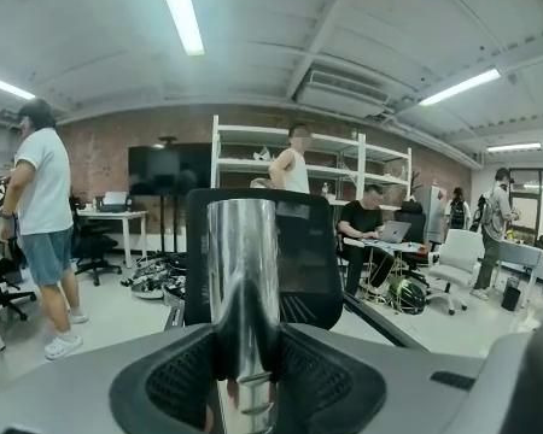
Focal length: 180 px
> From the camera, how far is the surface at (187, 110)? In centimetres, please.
Approximately 271.4 cm.
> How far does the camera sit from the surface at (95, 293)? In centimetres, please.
Approximately 128.7 cm.
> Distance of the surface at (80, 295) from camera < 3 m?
Yes.
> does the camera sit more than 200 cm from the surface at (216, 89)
Yes.
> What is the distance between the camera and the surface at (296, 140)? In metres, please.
Approximately 1.775 m.
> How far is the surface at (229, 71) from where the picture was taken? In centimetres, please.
Approximately 245.6 cm.
